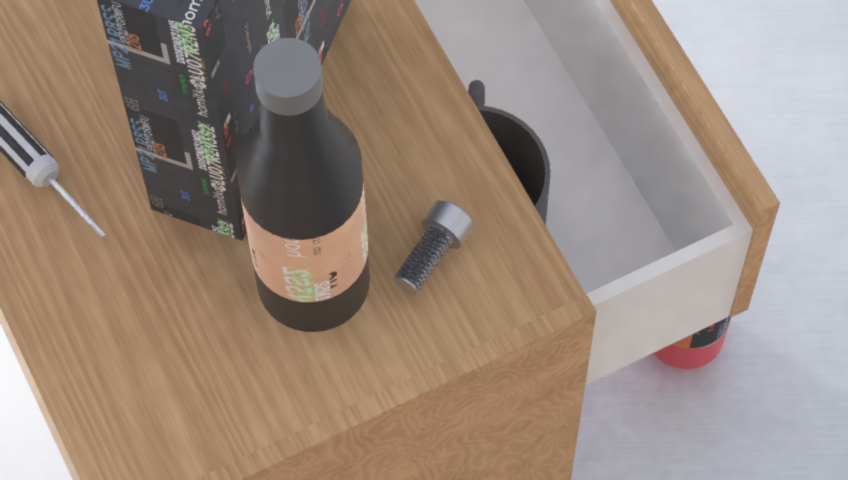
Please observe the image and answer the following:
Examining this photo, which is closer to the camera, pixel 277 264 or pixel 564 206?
pixel 277 264

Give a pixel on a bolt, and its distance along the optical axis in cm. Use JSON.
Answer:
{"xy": [433, 244], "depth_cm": 122.5}

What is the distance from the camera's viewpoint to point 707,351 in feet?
5.668

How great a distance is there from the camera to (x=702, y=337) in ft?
5.568

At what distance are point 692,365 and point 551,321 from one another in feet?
1.768

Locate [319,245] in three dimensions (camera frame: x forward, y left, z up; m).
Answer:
(1.130, 0.051, -0.003)

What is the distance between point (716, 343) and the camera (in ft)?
5.655

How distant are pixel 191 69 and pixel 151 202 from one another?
17.7 cm

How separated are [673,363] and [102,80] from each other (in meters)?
0.612

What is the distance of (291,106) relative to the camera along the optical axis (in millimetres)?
1030

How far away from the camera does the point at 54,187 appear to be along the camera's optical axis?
125.1cm

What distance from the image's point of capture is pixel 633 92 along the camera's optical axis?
136.2cm

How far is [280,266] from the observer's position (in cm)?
115.5

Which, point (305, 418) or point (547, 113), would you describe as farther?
point (547, 113)

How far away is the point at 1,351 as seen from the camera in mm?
1763

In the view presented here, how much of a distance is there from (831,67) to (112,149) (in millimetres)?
774

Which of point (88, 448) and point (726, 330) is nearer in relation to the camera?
point (88, 448)

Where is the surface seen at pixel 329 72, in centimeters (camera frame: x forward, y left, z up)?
(129.1, 5.2, 9.3)
